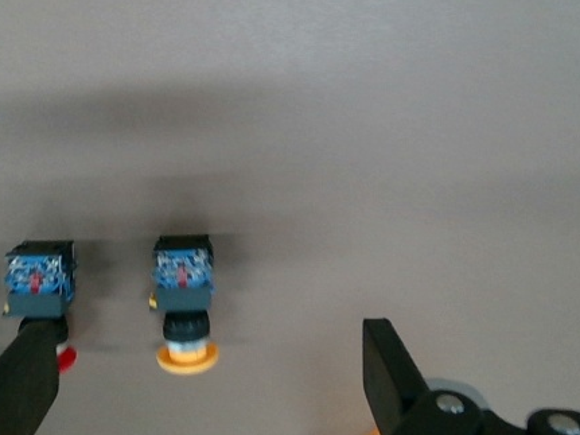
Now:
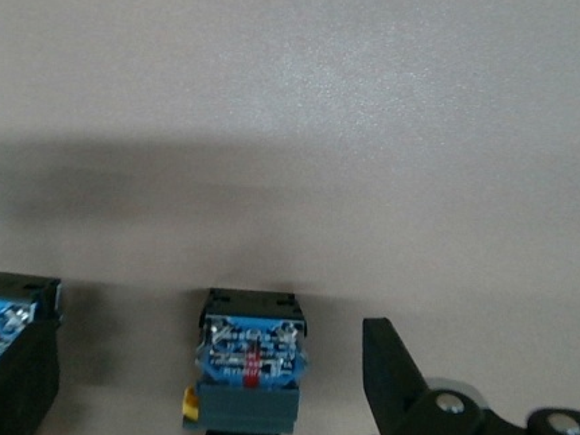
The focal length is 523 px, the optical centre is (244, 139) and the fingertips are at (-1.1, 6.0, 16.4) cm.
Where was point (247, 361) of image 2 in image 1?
[179, 274]
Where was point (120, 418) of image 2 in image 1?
[119, 312]
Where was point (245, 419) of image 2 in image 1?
[184, 303]
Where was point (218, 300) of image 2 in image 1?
[162, 243]
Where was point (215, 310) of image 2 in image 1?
[159, 248]
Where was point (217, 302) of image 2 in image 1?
[161, 243]
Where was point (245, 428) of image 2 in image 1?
[185, 308]
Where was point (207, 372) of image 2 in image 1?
[159, 281]
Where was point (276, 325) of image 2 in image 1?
[192, 252]
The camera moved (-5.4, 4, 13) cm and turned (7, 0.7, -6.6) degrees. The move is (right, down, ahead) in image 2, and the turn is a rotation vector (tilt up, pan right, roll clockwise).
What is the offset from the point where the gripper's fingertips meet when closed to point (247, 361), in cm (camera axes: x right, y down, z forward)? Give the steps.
Match in image 1: (179, 274)
Lens distortion: small
Without the rotation = (179, 274) rotated by (-7, -0.7, 6.6) degrees = (150, 336)
Shift in x = 150 − 247 = -97 px
Pixels from centre = 150 − 244 = -94 px
Depth = (focal length × move right − pixels from centre × move ahead) / shift = (523 × (-5.4) − (-94) × 13) / (-97) = (-2824.2 − (-1222)) / (-97) = -1602.2 / (-97) = 16.5 cm
Right of the camera = (x − centre x) × depth / focal length = (247 − 244) × 16.5 / 523 = 0.1 cm
Down from the camera = (y − centre y) × depth / focal length = (361 − 139) × 16.5 / 523 = 7.0 cm
Offset = (right, down, depth) − fingertips = (0.1, 7.0, 16.5) − (-1.1, 6.0, 16.4) = (1.2, 1.0, 0.1) cm
If I closed now, would that point be between the fingertips? maybe
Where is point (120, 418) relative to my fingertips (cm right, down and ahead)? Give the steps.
Match in image 1: (119, 312)
Lens distortion: small
Without the rotation = (119, 312) rotated by (-7, -0.7, 6.6) degrees = (82, 370)
Shift in y = 370 − 418 = -48 px
Pixels from centre = 370 − 139 = 231 px
Depth = (focal length × move down − pixels from centre × move ahead) / shift = (523 × 4 − 231 × 13) / (-48) = (2092 − 3003) / (-48) = -911 / (-48) = 19.0 cm
Right of the camera = (x − centre x) × depth / focal length = (120 − 244) × 19.0 / 523 = -4.5 cm
Down from the camera = (y − centre y) × depth / focal length = (418 − 139) × 19.0 / 523 = 10.1 cm
Offset = (right, down, depth) − fingertips = (-4.5, 10.1, 19.0) − (-1.1, 6.0, 16.4) = (-3.4, 4.1, 2.6) cm
If I closed now, would that point be between the fingertips? no
